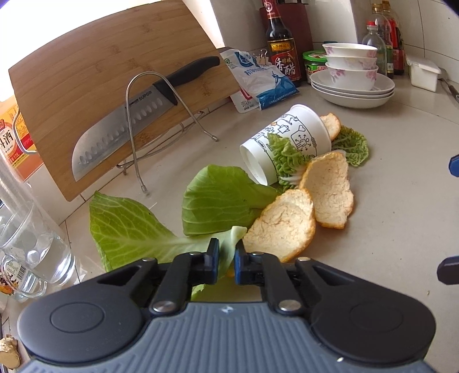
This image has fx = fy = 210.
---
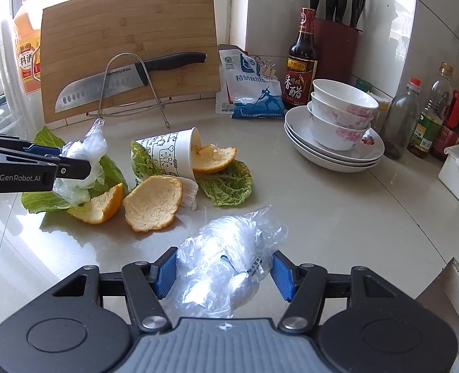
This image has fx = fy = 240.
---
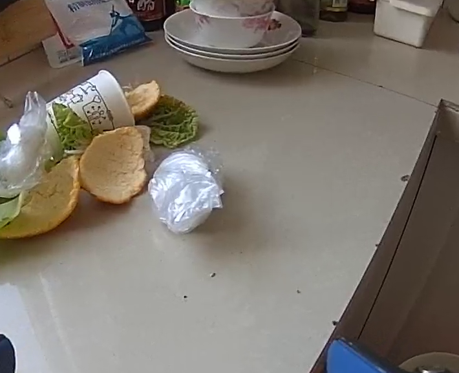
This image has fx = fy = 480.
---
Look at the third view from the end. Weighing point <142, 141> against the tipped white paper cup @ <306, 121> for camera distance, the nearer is the tipped white paper cup @ <306, 121>.
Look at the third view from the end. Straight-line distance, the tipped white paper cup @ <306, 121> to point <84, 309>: 22.5 cm.
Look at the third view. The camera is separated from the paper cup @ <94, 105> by 41.8 cm.
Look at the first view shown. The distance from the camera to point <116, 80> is 25.3 cm.
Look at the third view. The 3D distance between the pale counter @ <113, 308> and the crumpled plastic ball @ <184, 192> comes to 9.7 cm.
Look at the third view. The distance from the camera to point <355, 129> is 51.3 cm.
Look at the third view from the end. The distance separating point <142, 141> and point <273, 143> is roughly 19.5 cm.
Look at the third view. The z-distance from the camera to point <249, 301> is 32.2 cm.
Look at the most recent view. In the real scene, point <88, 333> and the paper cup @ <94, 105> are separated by 21.4 cm, point to point.
